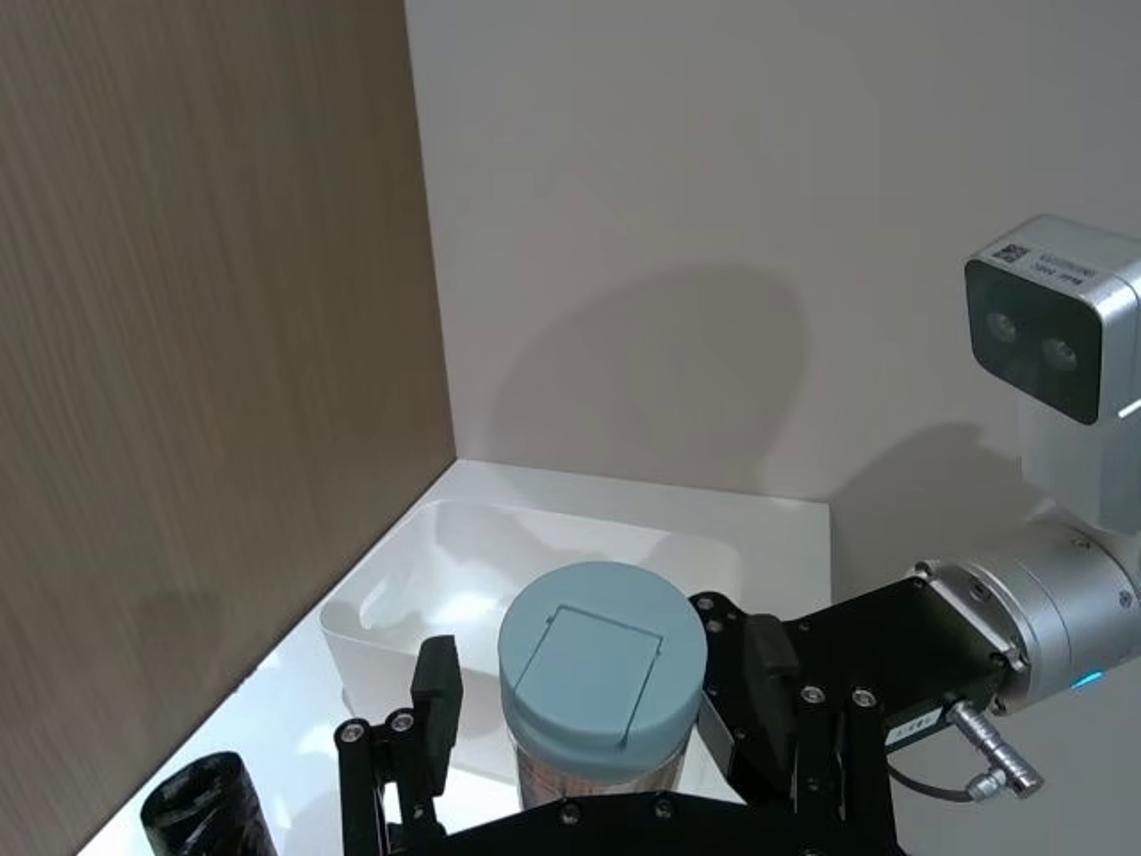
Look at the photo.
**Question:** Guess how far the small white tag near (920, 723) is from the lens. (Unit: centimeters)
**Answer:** The camera is 21.9 centimeters from the small white tag near (920, 723).

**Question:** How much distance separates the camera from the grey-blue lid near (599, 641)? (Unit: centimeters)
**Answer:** Looks like 16.7 centimeters.

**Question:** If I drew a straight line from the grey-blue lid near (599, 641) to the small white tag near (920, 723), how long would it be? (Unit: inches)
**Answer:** roughly 4.9 inches

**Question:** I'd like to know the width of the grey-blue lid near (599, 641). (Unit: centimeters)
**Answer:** I'd say 4.7 centimeters.

